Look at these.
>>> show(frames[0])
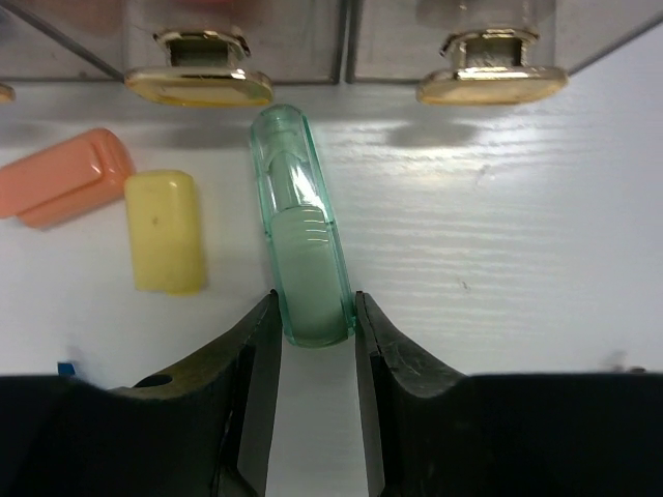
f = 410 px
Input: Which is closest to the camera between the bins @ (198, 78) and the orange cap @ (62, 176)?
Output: the bins
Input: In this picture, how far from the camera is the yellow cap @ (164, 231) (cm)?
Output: 13.9 centimeters
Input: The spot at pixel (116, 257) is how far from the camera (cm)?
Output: 15.5 centimeters
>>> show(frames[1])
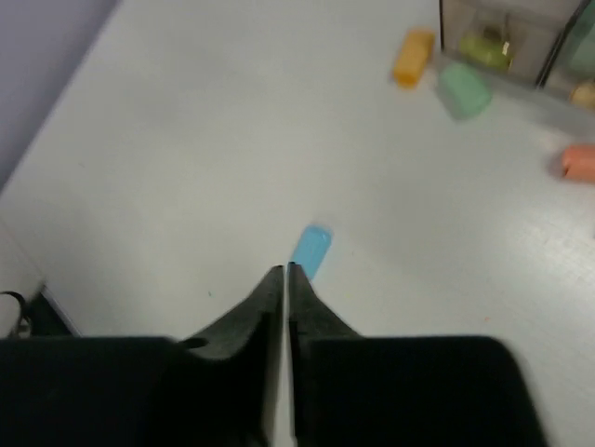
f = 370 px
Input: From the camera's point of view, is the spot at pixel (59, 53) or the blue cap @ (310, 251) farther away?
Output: the spot at pixel (59, 53)
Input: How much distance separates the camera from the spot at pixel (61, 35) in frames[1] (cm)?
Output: 45.1 centimeters
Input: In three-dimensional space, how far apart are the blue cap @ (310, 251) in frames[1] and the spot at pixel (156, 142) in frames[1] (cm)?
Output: 21.3 centimeters
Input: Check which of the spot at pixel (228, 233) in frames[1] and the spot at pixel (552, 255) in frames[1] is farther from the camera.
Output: the spot at pixel (228, 233) in frames[1]
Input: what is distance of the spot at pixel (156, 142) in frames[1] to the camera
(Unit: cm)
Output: 38.4 centimeters
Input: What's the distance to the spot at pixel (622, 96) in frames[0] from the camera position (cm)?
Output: 15.3 centimeters
